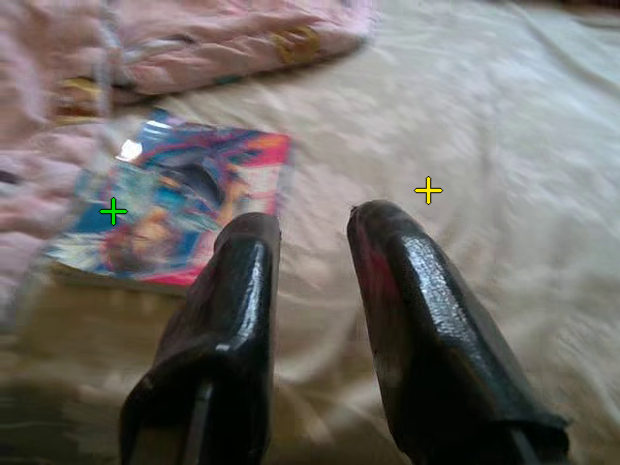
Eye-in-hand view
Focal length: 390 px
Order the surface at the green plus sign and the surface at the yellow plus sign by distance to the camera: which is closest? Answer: The surface at the green plus sign
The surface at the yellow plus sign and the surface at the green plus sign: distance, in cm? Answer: 28.1 centimeters
